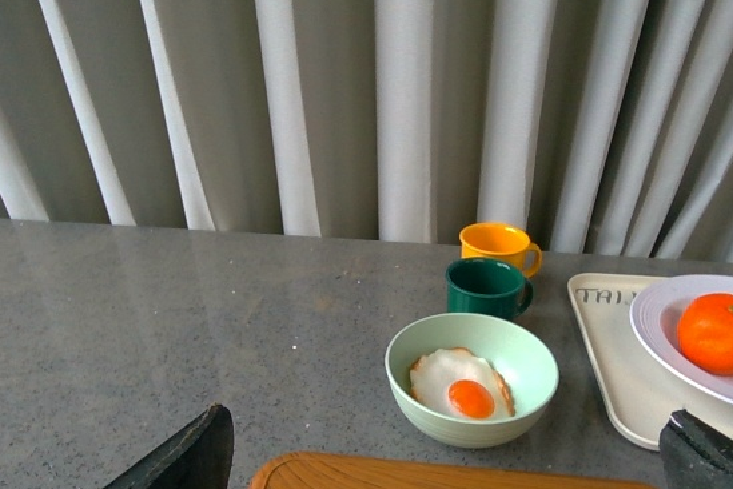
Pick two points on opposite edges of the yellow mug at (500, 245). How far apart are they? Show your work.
Real span ≈ 9.7 cm
Opposite edges: (461, 233), (541, 258)
Span in the image = sqrt((541 - 461)^2 + (258 - 233)^2) = 84 px
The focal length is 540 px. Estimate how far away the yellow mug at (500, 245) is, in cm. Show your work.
Depth = focal length * real span / span in the image = 540 * 9.7 / 84 = 62.4 cm
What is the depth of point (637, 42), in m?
0.555
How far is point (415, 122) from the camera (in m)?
0.611
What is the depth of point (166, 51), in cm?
56.9
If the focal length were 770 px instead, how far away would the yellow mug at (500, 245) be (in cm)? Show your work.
Depth = focal length * real span / span in the image = 770 * 9.7 / 84 = 88.9 cm
